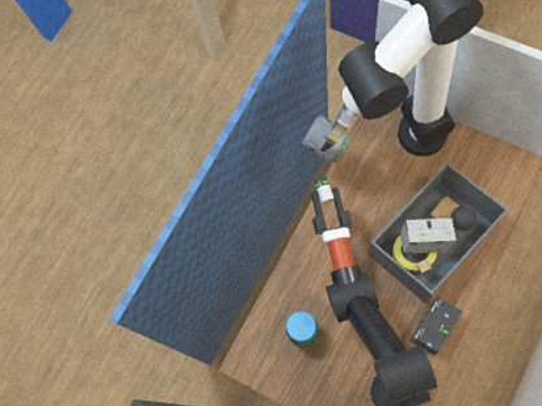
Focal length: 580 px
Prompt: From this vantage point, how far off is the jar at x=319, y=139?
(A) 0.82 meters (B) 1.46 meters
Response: (B) 1.46 meters

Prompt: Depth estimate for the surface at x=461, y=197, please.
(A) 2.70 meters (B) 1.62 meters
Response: (B) 1.62 meters

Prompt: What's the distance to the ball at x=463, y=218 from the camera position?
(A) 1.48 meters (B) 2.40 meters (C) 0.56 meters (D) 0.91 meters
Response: (A) 1.48 meters

